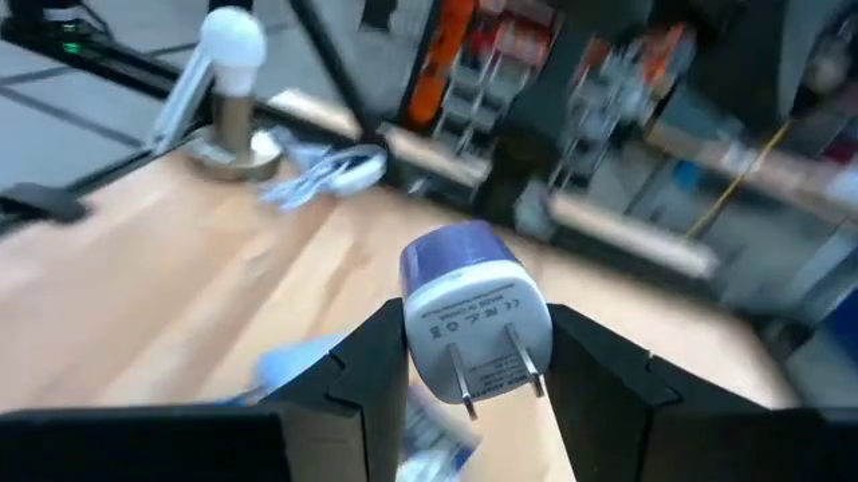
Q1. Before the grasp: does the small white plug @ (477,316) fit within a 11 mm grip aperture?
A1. No

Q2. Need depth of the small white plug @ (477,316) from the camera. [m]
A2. 0.084

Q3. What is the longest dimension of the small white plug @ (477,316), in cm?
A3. 4.1

